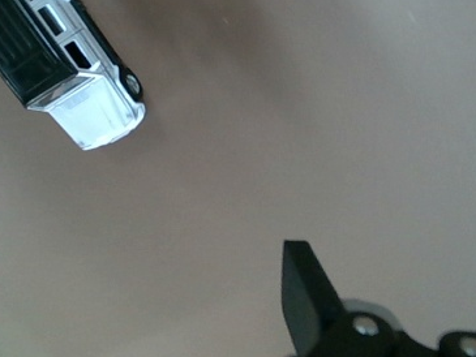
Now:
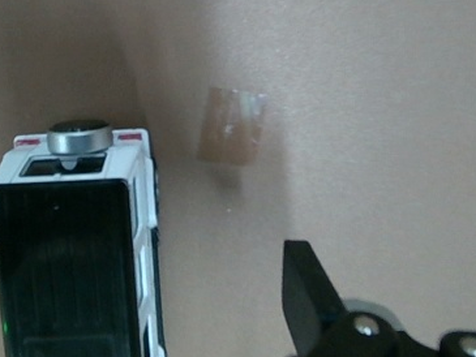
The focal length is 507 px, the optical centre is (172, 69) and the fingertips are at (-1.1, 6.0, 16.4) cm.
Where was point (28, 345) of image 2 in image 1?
[10, 75]
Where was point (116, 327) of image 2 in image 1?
[41, 46]
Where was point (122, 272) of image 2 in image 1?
[28, 16]
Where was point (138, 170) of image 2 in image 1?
out of view
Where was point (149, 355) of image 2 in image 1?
[85, 60]
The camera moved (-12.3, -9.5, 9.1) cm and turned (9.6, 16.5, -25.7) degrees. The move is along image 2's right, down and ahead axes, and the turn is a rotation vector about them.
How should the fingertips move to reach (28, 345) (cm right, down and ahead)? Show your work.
Match in image 1: (10, 75)
Lens distortion: small
Corrected for the turn = (10, 75) rotated by (-9.6, -16.5, 25.7) degrees = (-173, 47)
Disparity in y = 47 - 345 = -298 px
Pixels from centre = 47 - 69 = -22 px
Depth = (focal length * move down - pixels from centre * move ahead) / disparity = (507 * (-9.5) - (-22) * 9.1) / (-298) = (-4816.5 - (-200.2)) / (-298) = -4616.3 / (-298) = 15.5 cm
Right of the camera: about -4.5 cm
Down from the camera: about 8.6 cm
Offset = (right, down, depth) - fingertips = (-4.5, 8.6, 15.5) - (-1.1, 6.0, 16.4) = (-3.4, 2.6, -0.9) cm
Between the fingers? no
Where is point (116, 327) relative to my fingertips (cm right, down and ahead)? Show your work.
Match in image 1: (41, 46)
Lens distortion: small
Corrected for the turn = (41, 46) rotated by (-9.6, -16.5, 25.7) degrees = (-119, 35)
Disparity in y = 35 - 327 = -292 px
Pixels from centre = 35 - 69 = -34 px
Depth = (focal length * move down - pixels from centre * move ahead) / disparity = (507 * (-9.5) - (-34) * 9.1) / (-292) = (-4816.5 - (-309.4)) / (-292) = -4507.1 / (-292) = 15.4 cm
Right of the camera = (x - centre x) * depth / focal length = (116 - 172) * 15.4 / 507 = -1.7 cm
Down from the camera = (y - centre y) * depth / focal length = (327 - 69) * 15.4 / 507 = 7.8 cm
Offset = (right, down, depth) - fingertips = (-1.7, 7.8, 15.4) - (-1.1, 6.0, 16.4) = (-0.6, 1.8, -1.0) cm
Between the fingers? no
